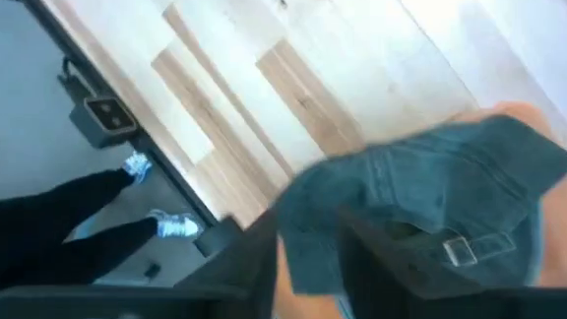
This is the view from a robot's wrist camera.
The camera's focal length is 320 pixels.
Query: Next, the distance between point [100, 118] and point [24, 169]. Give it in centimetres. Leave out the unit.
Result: 137
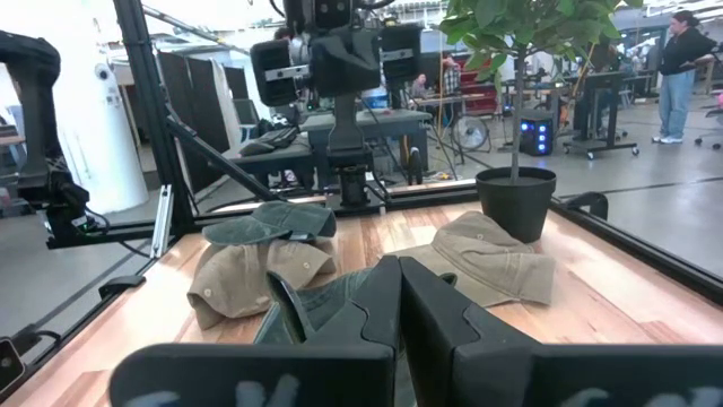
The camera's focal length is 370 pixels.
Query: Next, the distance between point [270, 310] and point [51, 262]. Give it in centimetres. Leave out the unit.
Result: 363
